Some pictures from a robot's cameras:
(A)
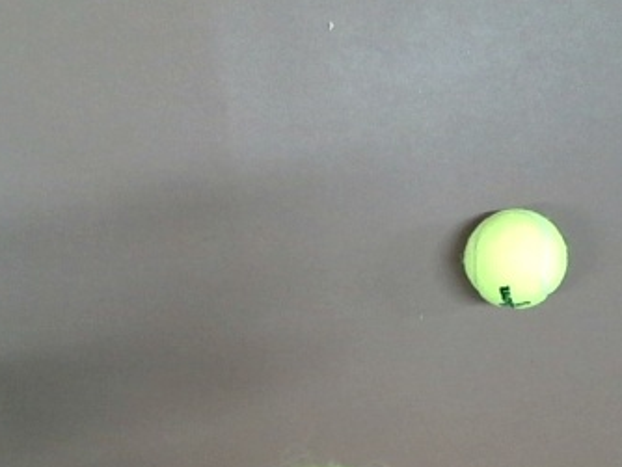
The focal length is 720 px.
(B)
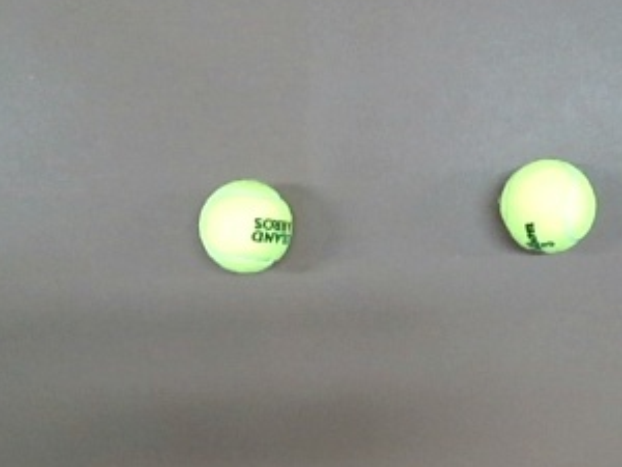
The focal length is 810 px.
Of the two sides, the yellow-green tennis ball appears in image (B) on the right.
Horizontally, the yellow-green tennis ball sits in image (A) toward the right.
